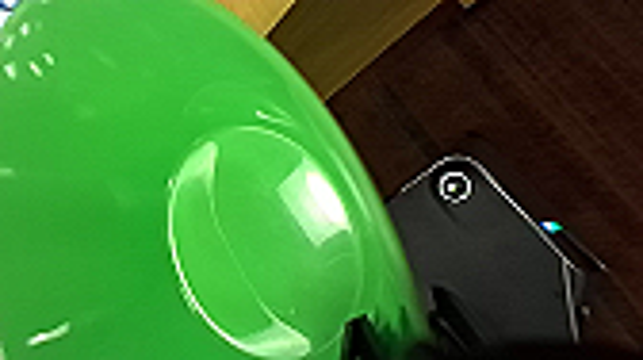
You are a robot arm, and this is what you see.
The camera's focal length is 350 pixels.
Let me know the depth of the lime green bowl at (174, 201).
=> 19.1 cm.
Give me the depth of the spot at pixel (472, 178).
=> 60.3 cm.
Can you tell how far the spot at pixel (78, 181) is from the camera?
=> 16.4 cm.
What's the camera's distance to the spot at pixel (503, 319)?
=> 59.9 cm.
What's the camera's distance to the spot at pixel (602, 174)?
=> 73.6 cm.
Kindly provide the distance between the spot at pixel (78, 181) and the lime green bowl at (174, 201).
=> 4.5 cm.
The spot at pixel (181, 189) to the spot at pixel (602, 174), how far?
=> 87.0 cm.
